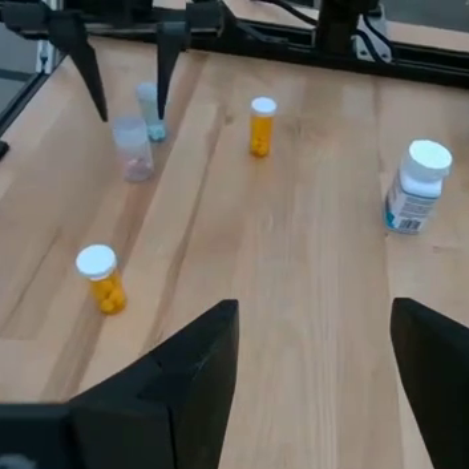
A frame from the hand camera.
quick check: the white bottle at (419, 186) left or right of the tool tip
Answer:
right
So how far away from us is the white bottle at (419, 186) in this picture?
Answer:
386 mm
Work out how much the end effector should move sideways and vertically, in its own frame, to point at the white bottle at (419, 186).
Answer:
120 mm right, 34 mm down
